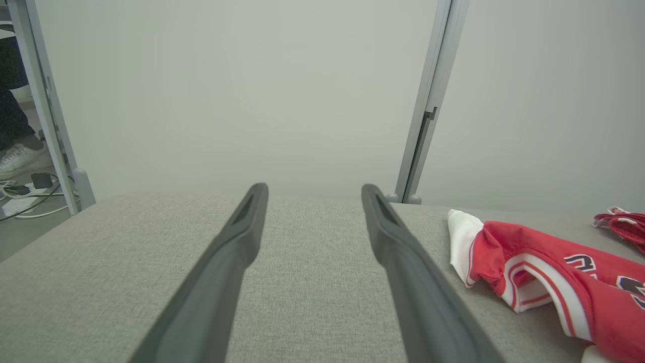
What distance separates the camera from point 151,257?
0.269m

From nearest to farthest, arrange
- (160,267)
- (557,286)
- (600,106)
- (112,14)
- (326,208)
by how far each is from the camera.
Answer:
(557,286) < (160,267) < (326,208) < (112,14) < (600,106)

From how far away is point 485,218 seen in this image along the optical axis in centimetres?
41.3

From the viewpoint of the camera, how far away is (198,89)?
0.618m

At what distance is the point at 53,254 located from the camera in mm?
267

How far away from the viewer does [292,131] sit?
664mm

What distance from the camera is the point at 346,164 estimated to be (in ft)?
2.297

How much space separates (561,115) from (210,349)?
0.904 m

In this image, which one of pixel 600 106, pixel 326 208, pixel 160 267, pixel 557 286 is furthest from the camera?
pixel 600 106

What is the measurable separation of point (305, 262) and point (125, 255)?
8.03 inches

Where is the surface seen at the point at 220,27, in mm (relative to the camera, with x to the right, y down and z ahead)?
(-241, -346, 562)

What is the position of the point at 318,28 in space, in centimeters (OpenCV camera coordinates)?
(-1.5, -34.1, 56.5)

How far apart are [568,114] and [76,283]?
1.027 m

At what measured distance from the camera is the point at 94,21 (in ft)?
1.807

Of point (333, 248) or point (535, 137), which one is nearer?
point (333, 248)

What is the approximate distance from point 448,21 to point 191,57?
0.617m

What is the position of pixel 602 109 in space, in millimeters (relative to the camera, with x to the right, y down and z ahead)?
(750, -181, 631)

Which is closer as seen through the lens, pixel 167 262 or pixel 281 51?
pixel 167 262

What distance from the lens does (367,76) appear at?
1.994ft

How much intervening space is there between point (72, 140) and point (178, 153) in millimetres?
316

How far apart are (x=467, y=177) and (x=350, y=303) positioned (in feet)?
2.078

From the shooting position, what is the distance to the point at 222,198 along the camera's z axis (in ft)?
1.380

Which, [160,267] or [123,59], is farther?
[123,59]
